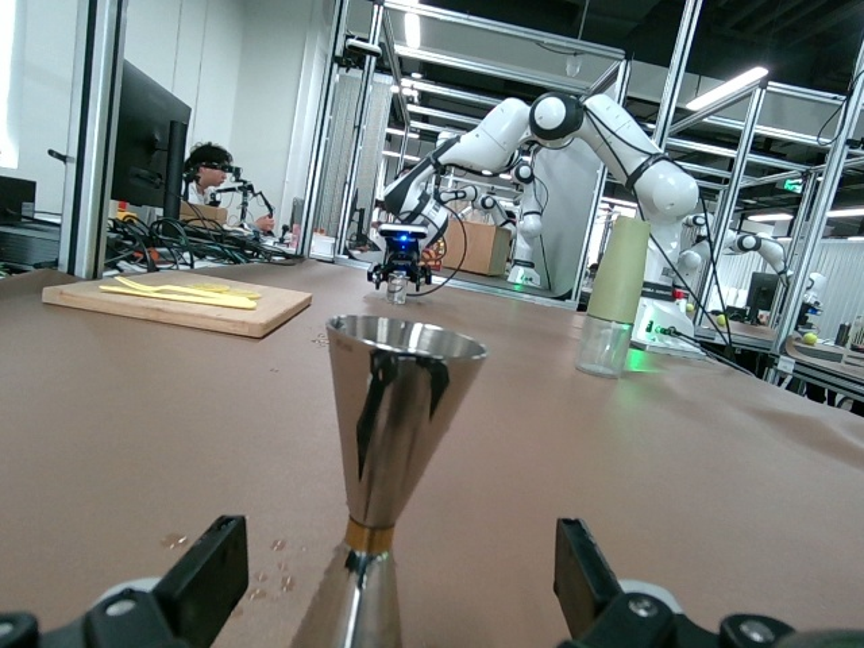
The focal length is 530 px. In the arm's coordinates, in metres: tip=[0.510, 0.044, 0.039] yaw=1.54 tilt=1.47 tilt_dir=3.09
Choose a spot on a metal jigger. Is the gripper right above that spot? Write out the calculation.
Metal jigger: at (402, 374)
Spot straight below the gripper: (403, 527)
Offset right in the image ≈ -0.007 m
Offset up in the image ≈ -0.018 m (measured parallel to the ground, though from here the point appears above the landing spot)
Image right, in the arm's axes = (cos(yaw), sin(yaw)) = (cos(1.54), sin(1.54)) = (0.031, 1.000)
Image up, in the arm's axes = (-sin(yaw), cos(yaw)) = (-1.000, 0.031)
Move = offset right · image right + offset up · image up = -0.007 · (0.031, 1.000) + (-0.018) · (-1.000, 0.031) = (0.018, -0.008) m
Target = tip + move = (0.510, 0.044) + (0.018, -0.008) = (0.528, 0.036) m
Distance to move = √(0.018² + (-0.008)²) = 0.01970 m
Lined up (within 0.02 m)? 0.01970 < 0.02, so yes
